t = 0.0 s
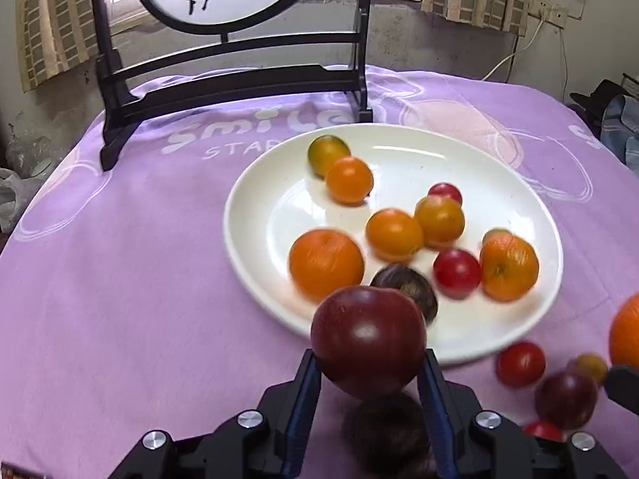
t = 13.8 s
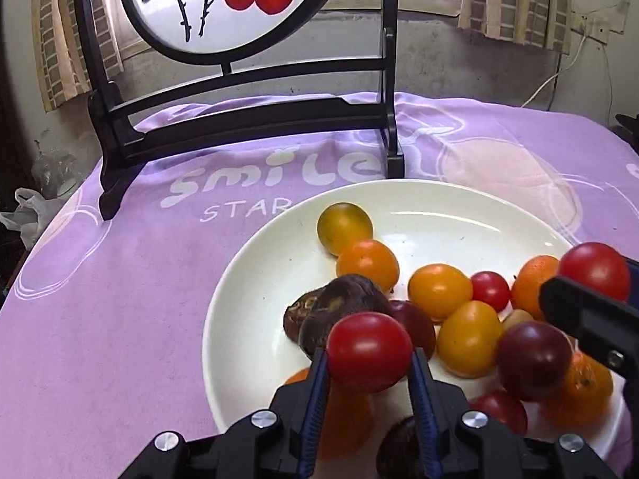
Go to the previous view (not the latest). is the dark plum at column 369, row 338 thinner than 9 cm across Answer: yes
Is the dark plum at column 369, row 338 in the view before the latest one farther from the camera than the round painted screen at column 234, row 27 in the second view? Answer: no
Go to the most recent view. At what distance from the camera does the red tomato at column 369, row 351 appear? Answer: 10.5 cm
